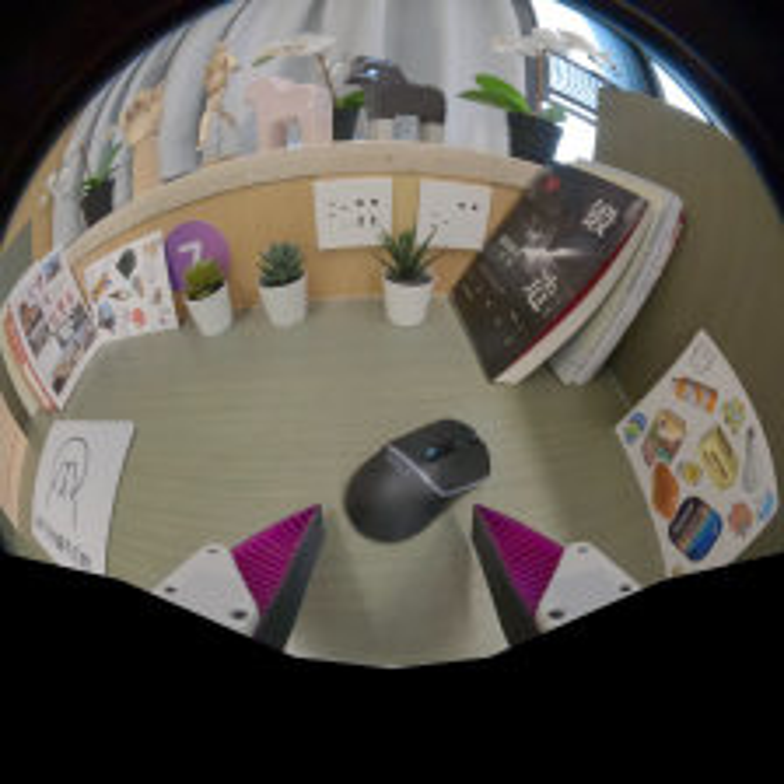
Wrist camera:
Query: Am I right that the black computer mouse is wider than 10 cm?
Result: no
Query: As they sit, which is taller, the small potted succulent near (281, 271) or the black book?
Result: the black book
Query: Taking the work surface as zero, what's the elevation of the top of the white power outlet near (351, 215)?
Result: approximately 15.2 cm
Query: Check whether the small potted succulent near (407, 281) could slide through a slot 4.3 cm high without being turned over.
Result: no
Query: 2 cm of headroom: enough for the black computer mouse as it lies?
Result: no
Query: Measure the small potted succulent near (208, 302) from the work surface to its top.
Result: approximately 8.8 cm
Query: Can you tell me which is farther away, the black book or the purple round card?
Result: the purple round card
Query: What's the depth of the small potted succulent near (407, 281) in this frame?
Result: approximately 33.2 cm
